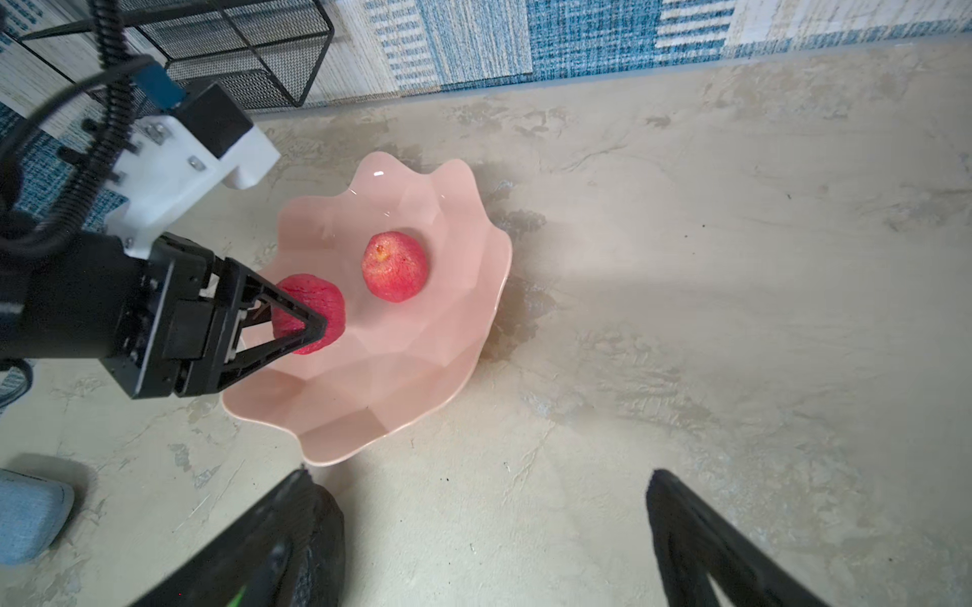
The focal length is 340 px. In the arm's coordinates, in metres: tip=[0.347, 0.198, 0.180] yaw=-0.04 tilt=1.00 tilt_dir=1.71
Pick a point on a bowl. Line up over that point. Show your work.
Bowl: at (342, 395)
Where the gripper would land: (541, 500)
Offset right in the image ≈ -0.151 m
Offset up in the image ≈ 0.070 m
Image right, in the arm's axes = (cos(yaw), sin(yaw)) = (cos(-0.04), sin(-0.04)) = (0.999, -0.040)
Image up, in the arm's axes = (-sin(yaw), cos(yaw)) = (0.040, 0.999)
Move = offset right · image right + offset up · image up = -0.151 · (0.999, -0.040) + 0.070 · (0.040, 0.999) = (-0.148, 0.076) m
Goal = tip + move = (0.347, 0.198) + (-0.148, 0.076) = (0.199, 0.274) m
Distance to move = √((-0.148)² + 0.076²) = 0.166 m
Lined up to begin with (within 0.02 m)? 0.166 ≥ 0.02, so no
